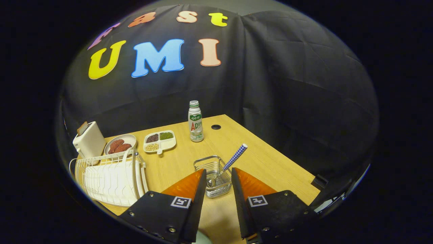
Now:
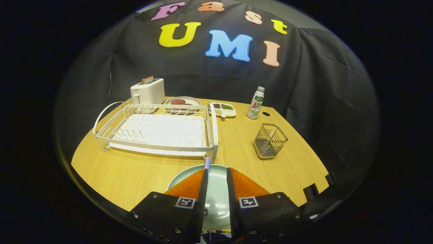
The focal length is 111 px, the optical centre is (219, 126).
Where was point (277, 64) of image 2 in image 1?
[218, 62]
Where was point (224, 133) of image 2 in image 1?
[163, 173]
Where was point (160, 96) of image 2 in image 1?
[100, 141]
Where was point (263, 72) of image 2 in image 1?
[203, 76]
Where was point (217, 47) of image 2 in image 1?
[143, 64]
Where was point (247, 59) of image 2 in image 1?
[181, 67]
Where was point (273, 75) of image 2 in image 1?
[216, 76]
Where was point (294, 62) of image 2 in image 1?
[239, 54]
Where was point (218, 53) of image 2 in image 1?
[145, 71]
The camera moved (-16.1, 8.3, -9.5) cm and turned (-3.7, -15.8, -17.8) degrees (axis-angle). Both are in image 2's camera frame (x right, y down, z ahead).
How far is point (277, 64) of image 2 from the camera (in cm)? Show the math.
Match in image 1: (218, 62)
Lens distortion: too large to triangulate
Estimated depth ≈ 72.5 cm
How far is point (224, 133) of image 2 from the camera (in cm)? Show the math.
Match in image 1: (163, 173)
Lens distortion: too large to triangulate
Estimated depth ≈ 45.5 cm
